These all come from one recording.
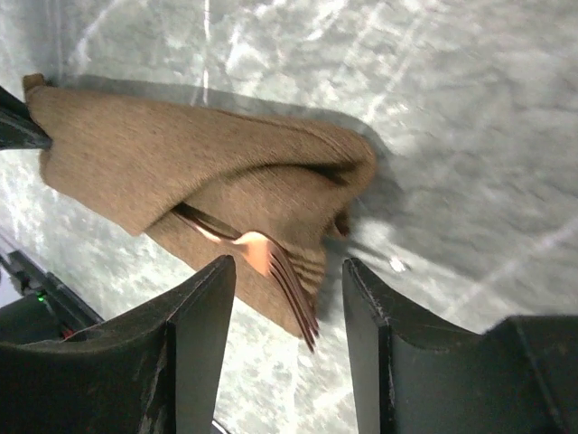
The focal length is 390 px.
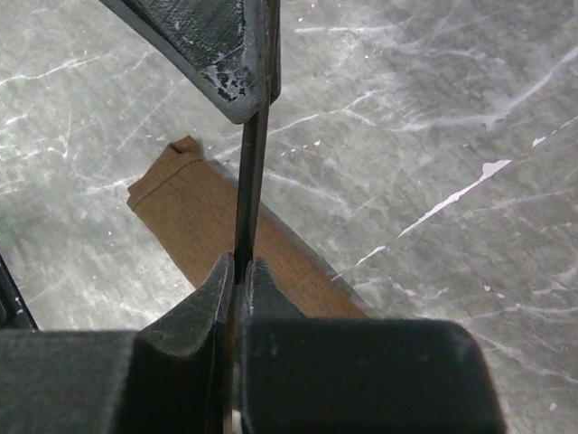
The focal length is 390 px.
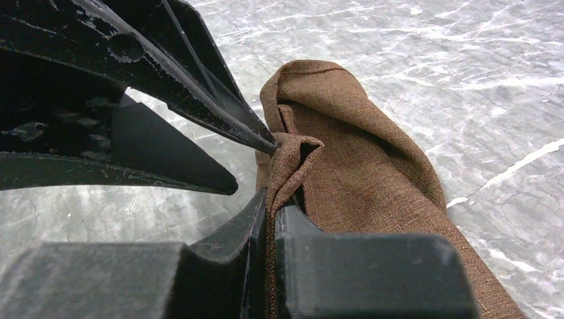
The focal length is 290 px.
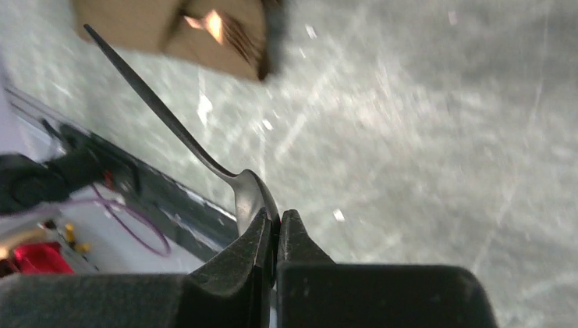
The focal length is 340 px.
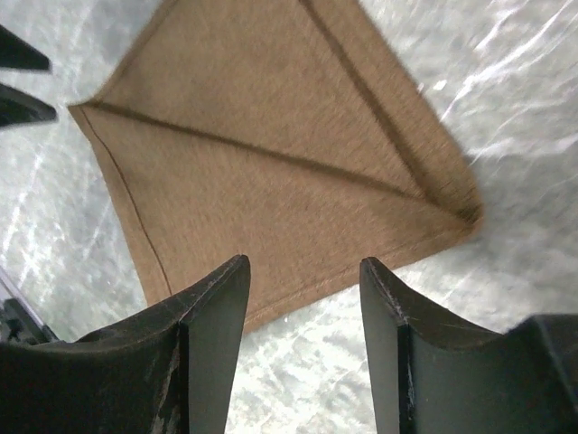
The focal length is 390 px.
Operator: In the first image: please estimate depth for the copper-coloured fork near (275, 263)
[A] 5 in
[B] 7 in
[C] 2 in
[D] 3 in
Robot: [B]
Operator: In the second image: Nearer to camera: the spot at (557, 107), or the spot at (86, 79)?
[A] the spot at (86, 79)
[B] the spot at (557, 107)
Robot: [B]
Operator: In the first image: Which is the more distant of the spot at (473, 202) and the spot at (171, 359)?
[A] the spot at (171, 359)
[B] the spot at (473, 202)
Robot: [B]
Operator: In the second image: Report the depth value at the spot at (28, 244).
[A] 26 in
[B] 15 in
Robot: [B]
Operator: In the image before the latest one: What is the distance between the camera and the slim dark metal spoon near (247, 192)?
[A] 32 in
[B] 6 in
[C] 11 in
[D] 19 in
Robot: [B]
